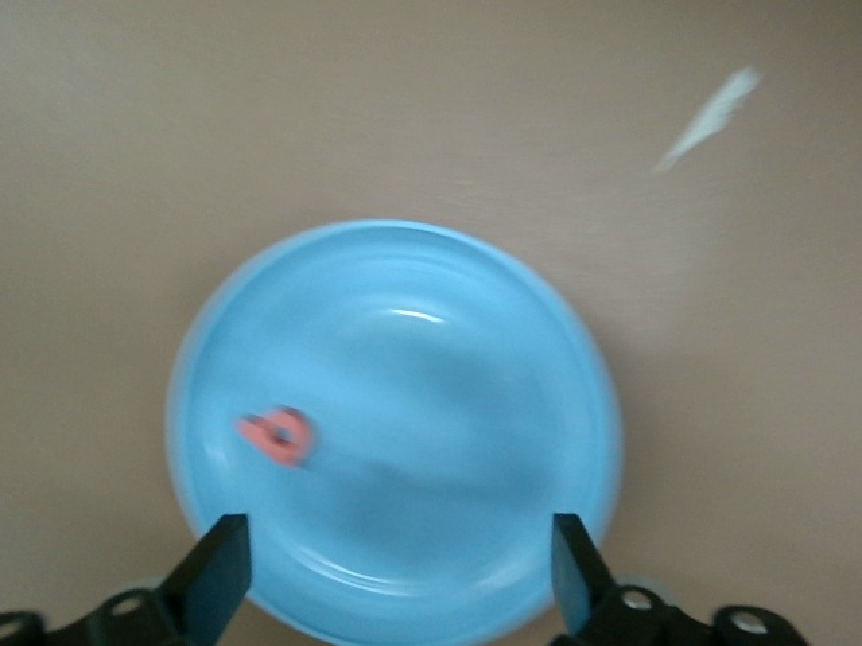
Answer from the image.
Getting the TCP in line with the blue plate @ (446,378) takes 0.015 m to the right and 0.032 m up.
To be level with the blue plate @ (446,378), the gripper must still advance 0.084 m.
